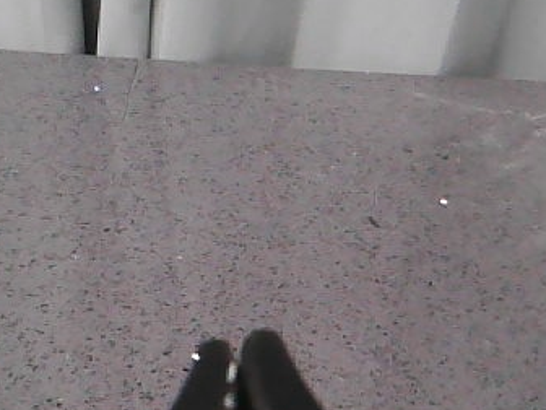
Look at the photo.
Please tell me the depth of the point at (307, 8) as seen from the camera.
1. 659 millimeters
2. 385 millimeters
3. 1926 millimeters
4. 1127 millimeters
1
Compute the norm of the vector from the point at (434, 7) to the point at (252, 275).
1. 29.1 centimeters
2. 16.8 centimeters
1
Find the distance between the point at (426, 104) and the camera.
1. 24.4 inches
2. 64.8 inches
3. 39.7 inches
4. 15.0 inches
1
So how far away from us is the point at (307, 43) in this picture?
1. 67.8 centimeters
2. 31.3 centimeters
1
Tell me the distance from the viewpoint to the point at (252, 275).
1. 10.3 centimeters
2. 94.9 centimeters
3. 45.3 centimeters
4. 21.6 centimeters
3
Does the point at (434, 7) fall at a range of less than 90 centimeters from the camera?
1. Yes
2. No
1
